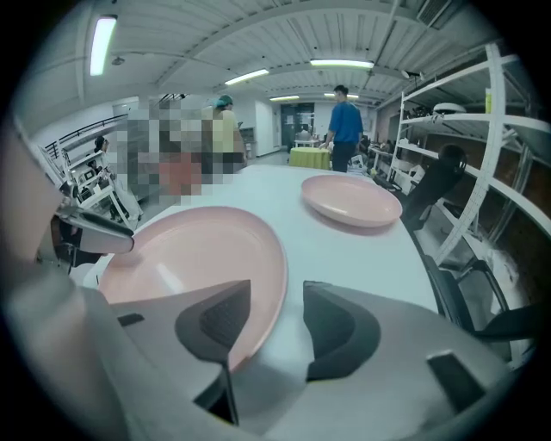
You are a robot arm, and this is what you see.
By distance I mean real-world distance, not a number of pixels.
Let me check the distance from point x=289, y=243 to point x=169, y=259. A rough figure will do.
about 204mm
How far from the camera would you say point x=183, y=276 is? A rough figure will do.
about 154mm
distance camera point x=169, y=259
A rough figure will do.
about 172mm
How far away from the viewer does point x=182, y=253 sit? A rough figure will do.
about 185mm
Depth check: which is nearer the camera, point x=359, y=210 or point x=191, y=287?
point x=191, y=287
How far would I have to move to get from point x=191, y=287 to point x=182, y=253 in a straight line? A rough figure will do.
about 67mm
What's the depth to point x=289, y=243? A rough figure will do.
about 214mm
